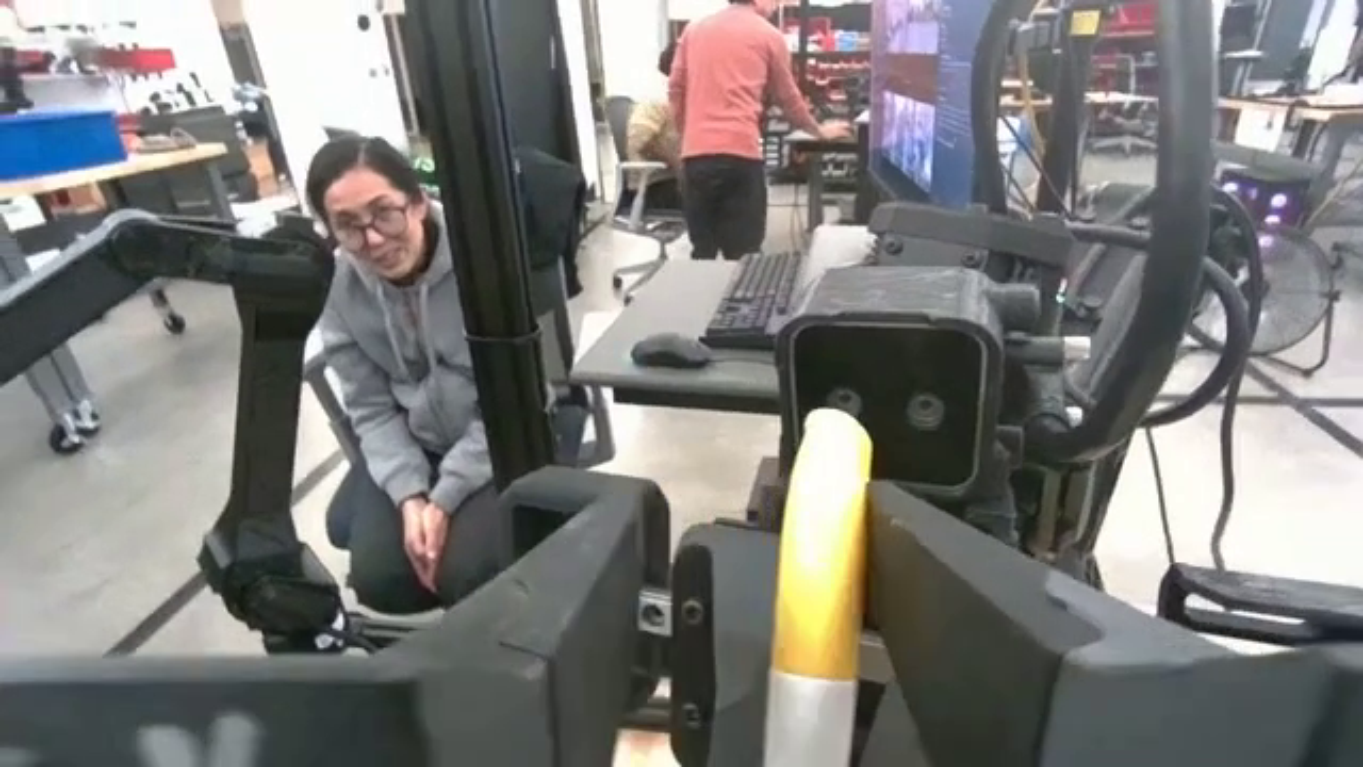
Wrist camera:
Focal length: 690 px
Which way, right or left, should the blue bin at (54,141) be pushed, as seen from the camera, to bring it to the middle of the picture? right
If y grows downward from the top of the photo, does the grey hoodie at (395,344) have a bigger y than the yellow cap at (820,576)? no
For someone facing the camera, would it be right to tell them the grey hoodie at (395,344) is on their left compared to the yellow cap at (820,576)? no
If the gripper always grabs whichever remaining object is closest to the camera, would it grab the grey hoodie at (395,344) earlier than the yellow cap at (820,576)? no
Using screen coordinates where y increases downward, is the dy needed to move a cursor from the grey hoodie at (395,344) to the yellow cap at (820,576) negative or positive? positive
